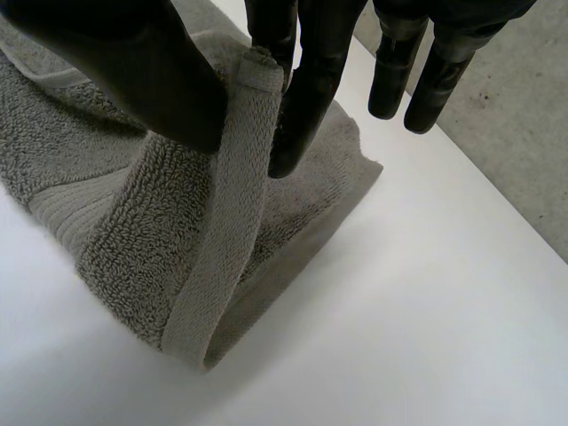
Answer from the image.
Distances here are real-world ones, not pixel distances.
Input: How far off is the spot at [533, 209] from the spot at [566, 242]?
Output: 6.2 cm
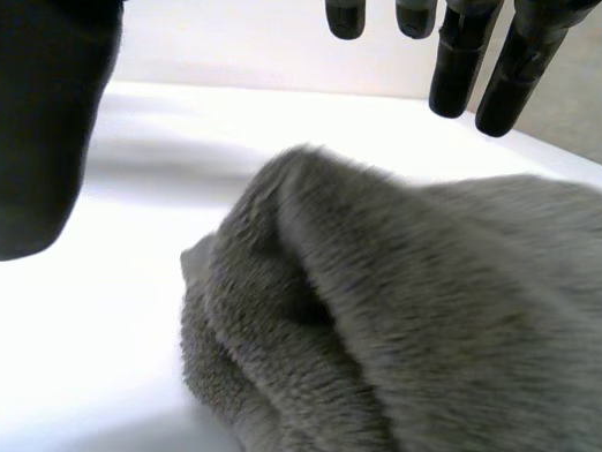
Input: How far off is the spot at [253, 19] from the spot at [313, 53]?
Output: 11.4 cm
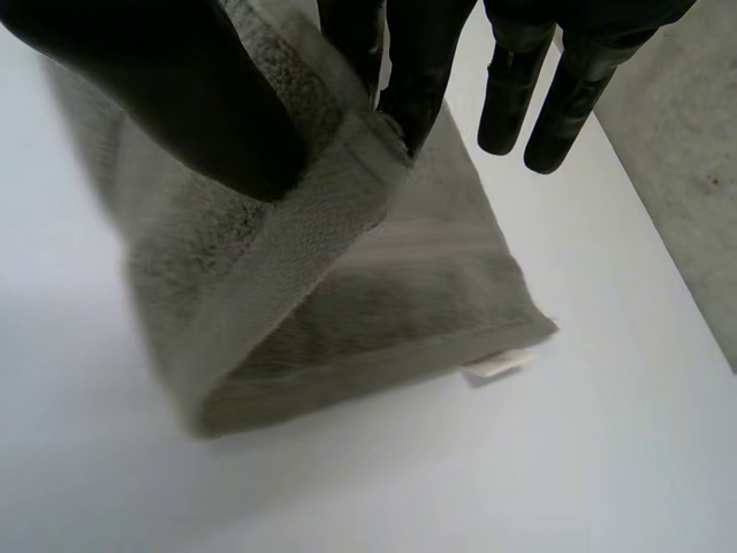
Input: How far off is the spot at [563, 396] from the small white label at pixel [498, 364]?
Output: 6.2 cm
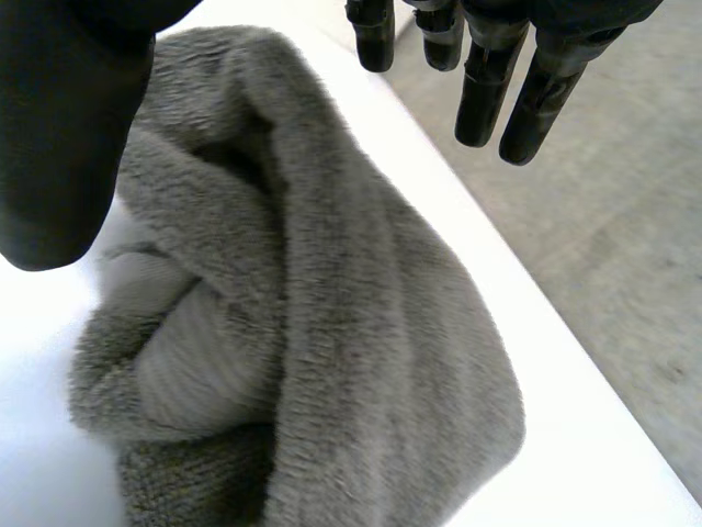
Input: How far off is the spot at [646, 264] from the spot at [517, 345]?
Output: 26.7 cm
